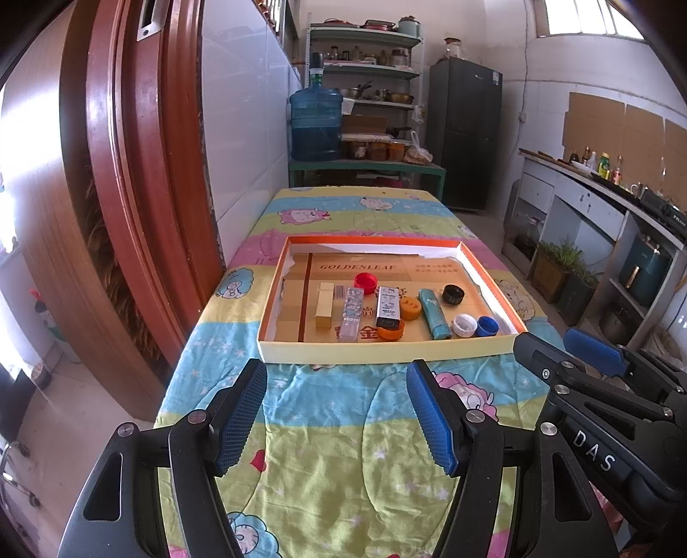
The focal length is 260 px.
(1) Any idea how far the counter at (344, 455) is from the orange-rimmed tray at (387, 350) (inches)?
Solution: 4
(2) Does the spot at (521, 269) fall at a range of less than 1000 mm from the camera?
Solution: No.
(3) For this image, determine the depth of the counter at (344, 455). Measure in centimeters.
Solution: 18
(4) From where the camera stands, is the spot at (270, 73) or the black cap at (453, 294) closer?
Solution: black cap at (453, 294)
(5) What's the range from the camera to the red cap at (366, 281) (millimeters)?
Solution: 355
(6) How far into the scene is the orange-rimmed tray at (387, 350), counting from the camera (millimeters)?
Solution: 245
